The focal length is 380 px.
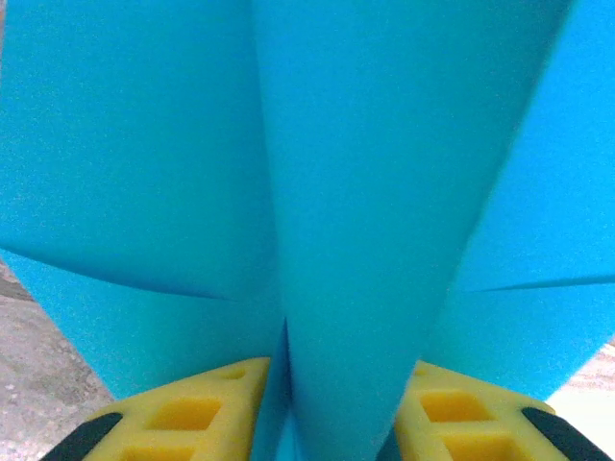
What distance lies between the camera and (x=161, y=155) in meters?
0.068

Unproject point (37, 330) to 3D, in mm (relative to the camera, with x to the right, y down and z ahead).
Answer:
(-59, 21, 80)

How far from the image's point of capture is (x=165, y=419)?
0.223 feet

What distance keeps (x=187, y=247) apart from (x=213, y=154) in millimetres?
19

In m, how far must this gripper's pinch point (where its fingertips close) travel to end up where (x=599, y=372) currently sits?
0.081

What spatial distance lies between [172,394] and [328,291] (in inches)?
1.47

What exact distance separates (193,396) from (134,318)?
20mm

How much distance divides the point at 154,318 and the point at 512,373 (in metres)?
0.083

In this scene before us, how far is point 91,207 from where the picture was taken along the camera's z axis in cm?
6.9

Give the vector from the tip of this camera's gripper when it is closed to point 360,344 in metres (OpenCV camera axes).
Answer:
(0.006, -0.017, -0.033)

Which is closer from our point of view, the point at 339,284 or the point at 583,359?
the point at 339,284

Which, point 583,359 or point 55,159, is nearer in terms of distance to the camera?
point 55,159

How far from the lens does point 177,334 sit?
0.077 metres

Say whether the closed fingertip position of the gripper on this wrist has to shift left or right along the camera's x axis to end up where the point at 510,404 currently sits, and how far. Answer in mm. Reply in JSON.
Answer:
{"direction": "right", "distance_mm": 33}

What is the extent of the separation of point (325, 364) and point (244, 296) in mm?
21

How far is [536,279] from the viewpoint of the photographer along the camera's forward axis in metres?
0.083

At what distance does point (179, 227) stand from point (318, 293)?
0.097 ft

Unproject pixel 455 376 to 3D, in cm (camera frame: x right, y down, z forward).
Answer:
(2.9, 2.9, 7.5)

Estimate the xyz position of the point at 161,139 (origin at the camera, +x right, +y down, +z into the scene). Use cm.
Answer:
(-2.7, -1.6, 6.7)

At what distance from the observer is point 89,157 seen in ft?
0.221

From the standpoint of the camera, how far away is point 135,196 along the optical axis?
0.069 metres

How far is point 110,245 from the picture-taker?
0.234 ft

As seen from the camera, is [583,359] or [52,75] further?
[583,359]

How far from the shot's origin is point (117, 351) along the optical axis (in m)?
0.078
